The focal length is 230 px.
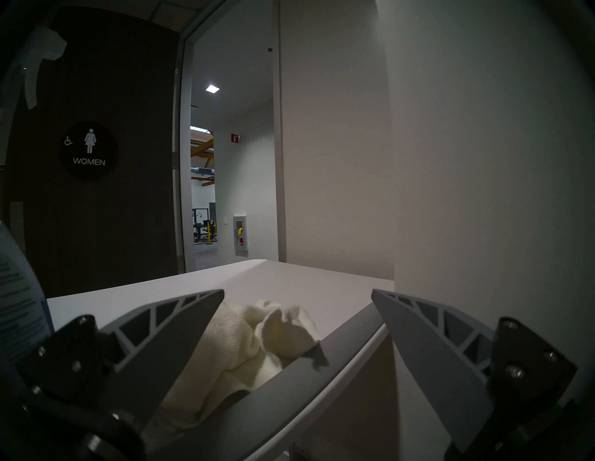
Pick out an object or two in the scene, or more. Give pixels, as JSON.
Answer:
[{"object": "crumpled cream cloth", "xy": [258, 334]}]

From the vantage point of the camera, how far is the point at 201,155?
4.545 metres

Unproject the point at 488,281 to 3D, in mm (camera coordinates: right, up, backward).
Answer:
(222, -57, -231)

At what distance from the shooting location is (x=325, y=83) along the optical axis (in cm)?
68.3

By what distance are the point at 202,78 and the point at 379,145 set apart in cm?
257.2

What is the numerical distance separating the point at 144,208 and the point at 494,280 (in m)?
1.430

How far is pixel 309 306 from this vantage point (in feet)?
1.100

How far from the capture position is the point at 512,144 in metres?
0.203

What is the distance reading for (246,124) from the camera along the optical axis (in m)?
3.334

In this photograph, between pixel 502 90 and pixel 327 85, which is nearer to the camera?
pixel 502 90

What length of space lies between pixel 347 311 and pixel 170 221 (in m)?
1.285

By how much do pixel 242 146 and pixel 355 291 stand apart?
3491 mm

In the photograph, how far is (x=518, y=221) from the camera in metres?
0.206

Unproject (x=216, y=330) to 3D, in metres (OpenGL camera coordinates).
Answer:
(-0.065, -0.080, -0.177)

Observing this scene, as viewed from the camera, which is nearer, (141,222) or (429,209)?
(429,209)

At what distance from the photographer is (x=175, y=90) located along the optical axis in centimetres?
129.0

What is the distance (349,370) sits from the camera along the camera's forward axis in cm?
20.0

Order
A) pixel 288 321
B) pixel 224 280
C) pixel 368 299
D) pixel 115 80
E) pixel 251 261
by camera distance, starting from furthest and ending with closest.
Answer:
pixel 115 80, pixel 251 261, pixel 224 280, pixel 368 299, pixel 288 321
